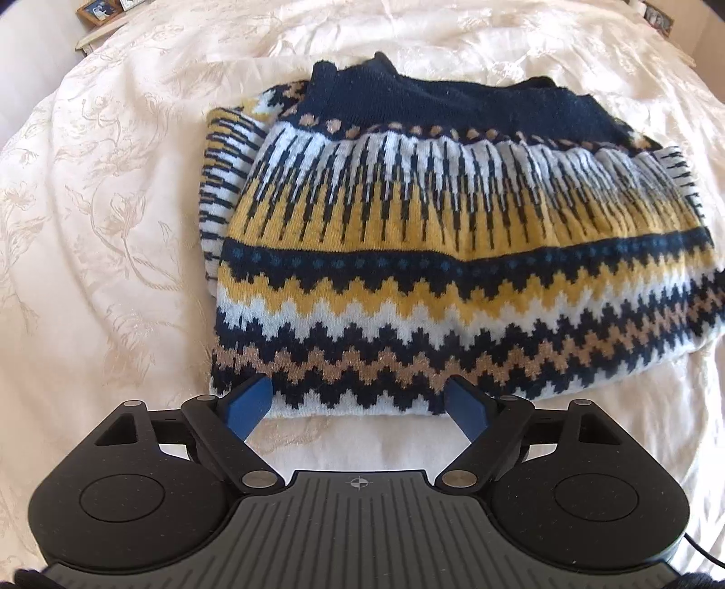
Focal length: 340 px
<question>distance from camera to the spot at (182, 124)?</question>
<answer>23.3 centimetres</answer>
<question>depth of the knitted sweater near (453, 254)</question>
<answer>18.7 centimetres</answer>
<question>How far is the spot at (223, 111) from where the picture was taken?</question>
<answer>20.1 centimetres</answer>
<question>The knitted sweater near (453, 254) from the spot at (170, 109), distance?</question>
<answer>28.2 centimetres</answer>
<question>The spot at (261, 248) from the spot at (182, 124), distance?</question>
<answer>16.3 centimetres</answer>
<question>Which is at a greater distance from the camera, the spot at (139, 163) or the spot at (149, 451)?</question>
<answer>The spot at (139, 163)</answer>
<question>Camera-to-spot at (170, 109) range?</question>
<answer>24.2 centimetres</answer>
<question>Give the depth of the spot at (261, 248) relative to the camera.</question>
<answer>18.4 centimetres</answer>
